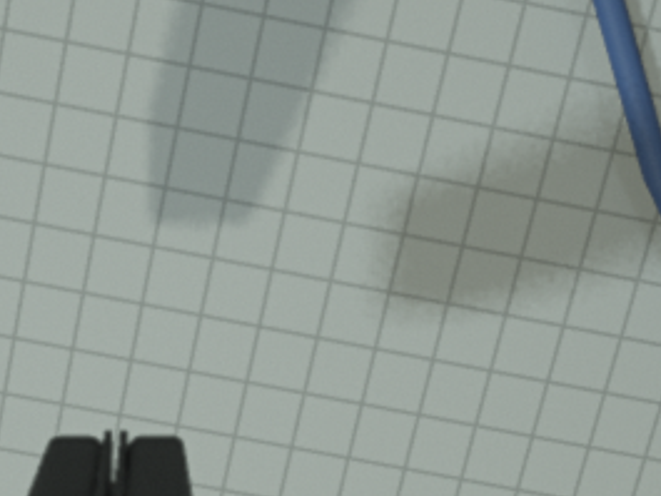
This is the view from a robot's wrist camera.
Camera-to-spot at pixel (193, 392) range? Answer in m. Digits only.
0.166
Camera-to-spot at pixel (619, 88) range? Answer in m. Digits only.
0.163
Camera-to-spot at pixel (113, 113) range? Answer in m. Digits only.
0.156
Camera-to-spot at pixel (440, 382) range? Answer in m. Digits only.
0.171
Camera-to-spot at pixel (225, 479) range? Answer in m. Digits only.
0.170
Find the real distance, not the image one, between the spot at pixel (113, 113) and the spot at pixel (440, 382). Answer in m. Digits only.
0.064
